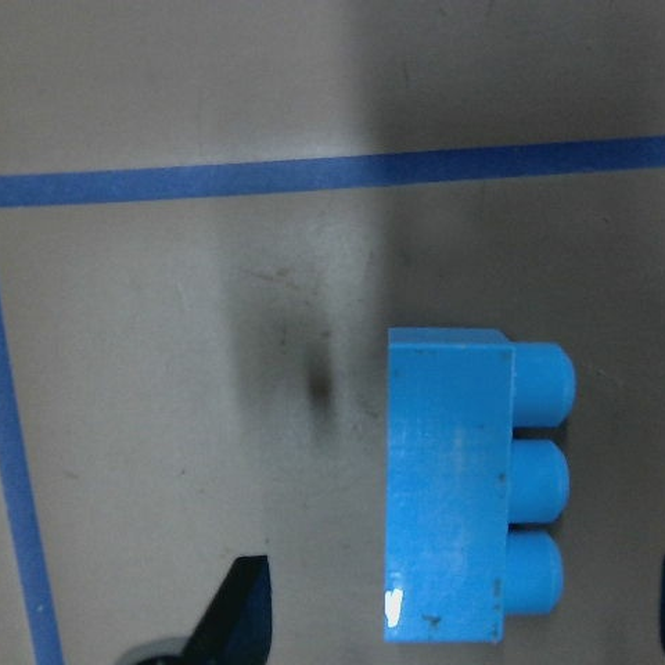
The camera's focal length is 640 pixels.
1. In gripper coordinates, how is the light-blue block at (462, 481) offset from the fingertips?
Left by 0.000m; up by 0.010m; forward by 0.033m
